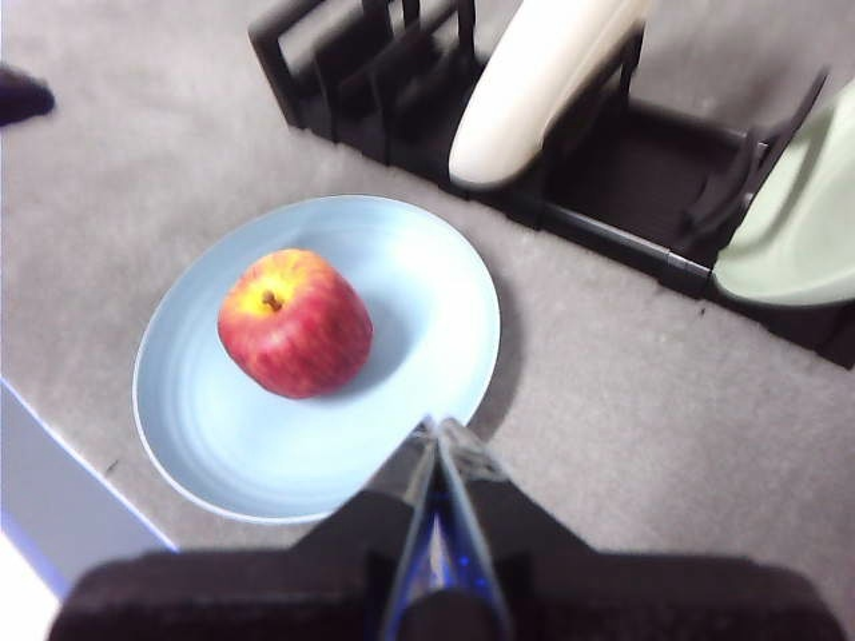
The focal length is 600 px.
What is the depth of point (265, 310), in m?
0.285
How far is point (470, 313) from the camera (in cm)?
33.2
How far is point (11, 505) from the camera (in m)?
0.324
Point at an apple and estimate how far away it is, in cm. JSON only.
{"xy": [295, 327], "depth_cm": 27.7}
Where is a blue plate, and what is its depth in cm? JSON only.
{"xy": [257, 454], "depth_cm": 31.2}
